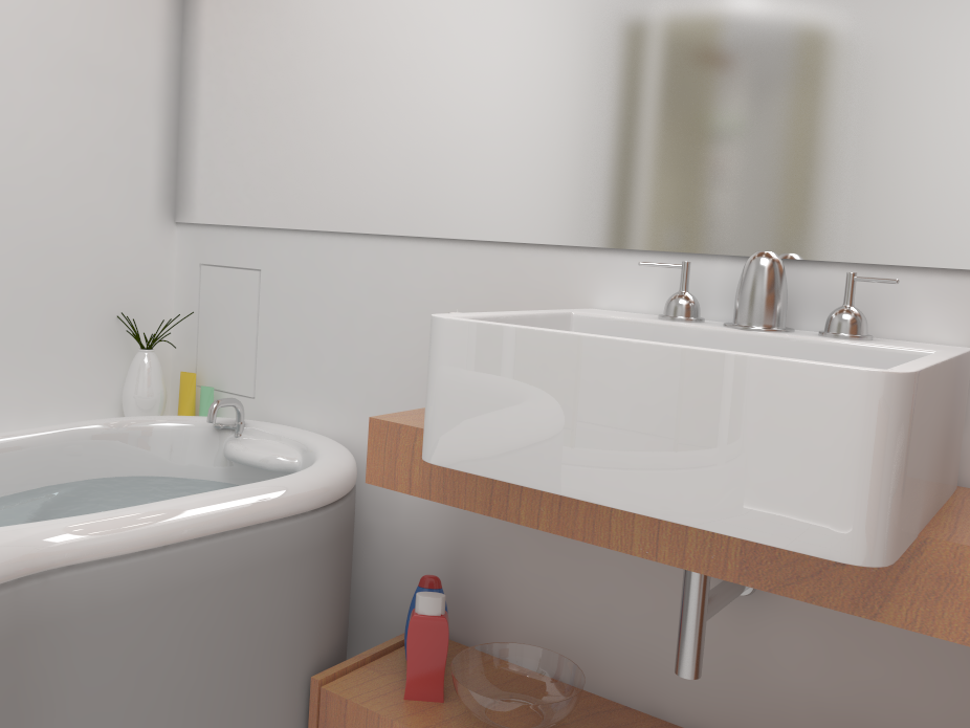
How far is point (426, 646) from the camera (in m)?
1.744
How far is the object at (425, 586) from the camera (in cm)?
191.2
